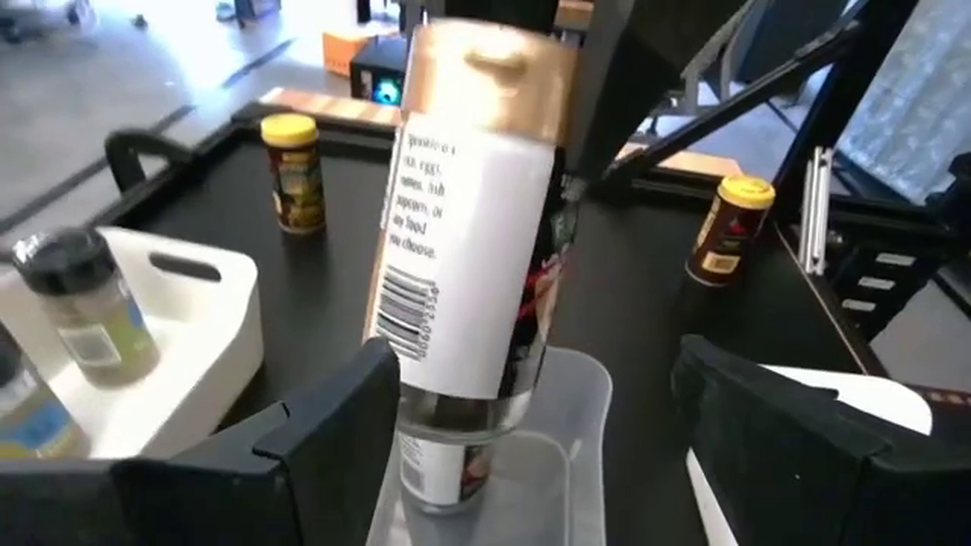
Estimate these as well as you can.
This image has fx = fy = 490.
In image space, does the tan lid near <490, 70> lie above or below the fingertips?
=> above
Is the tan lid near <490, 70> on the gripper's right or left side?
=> left
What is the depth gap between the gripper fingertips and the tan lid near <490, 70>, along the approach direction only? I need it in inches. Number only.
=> 1.2
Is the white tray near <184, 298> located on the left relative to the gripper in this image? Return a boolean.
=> true
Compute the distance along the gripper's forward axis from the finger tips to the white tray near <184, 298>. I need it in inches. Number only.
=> 9.9
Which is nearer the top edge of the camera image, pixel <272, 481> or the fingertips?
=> the fingertips
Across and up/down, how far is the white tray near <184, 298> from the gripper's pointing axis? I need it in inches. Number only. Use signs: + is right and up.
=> [-9.8, -3.5]
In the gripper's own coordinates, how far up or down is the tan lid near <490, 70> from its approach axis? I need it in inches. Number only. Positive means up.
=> 2.4
